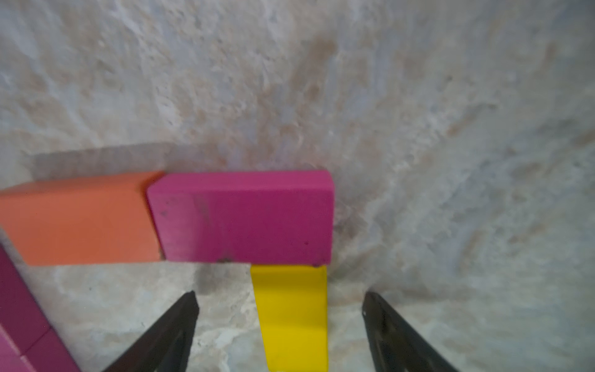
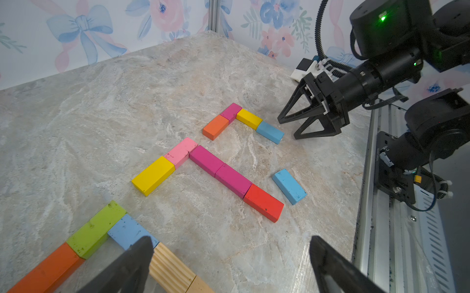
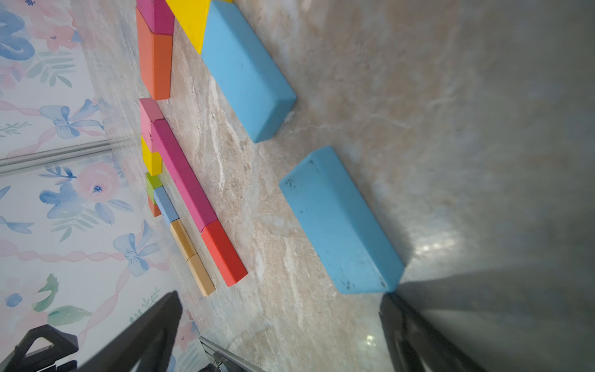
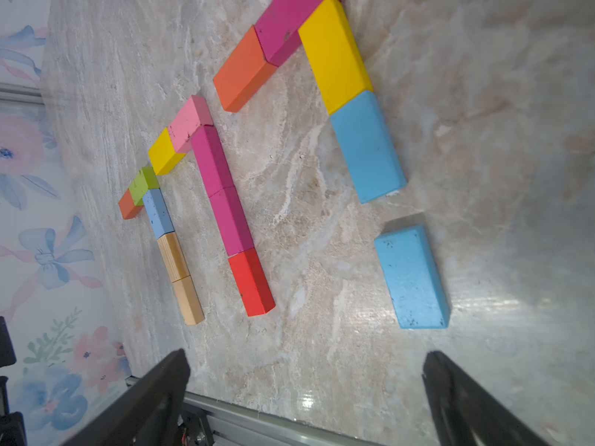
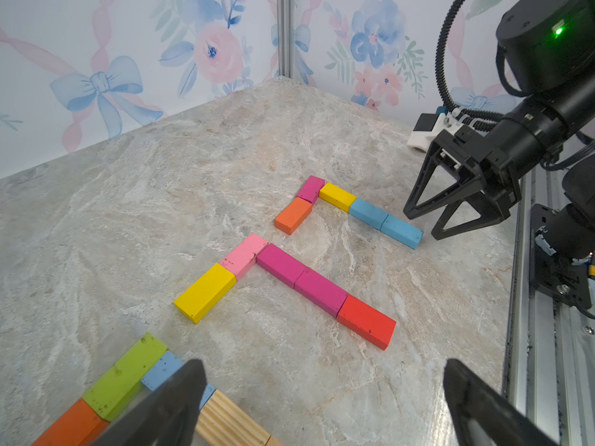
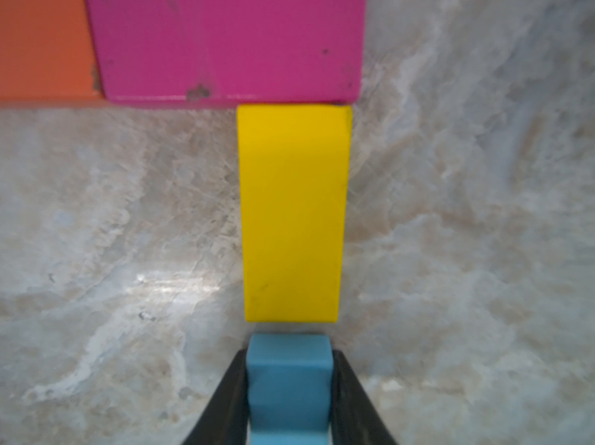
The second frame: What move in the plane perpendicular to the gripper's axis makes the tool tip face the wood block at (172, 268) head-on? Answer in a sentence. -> Move the gripper 70 mm to the left and 120 mm down.
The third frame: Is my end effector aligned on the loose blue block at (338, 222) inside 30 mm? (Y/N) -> N
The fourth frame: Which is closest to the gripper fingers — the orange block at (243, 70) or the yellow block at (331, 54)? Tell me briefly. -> the yellow block
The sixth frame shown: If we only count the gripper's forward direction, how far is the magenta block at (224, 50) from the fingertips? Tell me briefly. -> About 8 mm along the axis.
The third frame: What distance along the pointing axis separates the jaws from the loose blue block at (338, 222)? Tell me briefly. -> Looks like 9 mm.
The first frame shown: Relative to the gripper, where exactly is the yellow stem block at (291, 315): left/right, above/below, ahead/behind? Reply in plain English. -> To get to the yellow stem block at (291, 315): 3 mm to the right, 2 mm down and 3 mm back.
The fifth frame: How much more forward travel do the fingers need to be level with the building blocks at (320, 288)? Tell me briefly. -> Estimated 169 mm.
